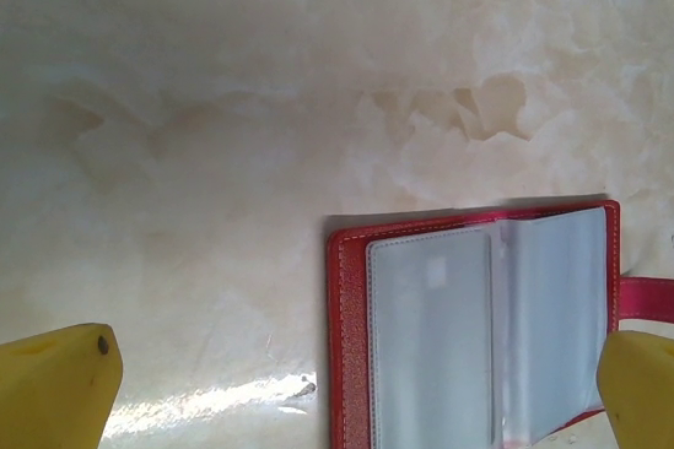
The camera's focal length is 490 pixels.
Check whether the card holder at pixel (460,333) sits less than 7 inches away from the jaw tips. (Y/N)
Y
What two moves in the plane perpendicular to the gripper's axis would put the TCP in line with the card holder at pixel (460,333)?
1.5 inches right; 2.4 inches down
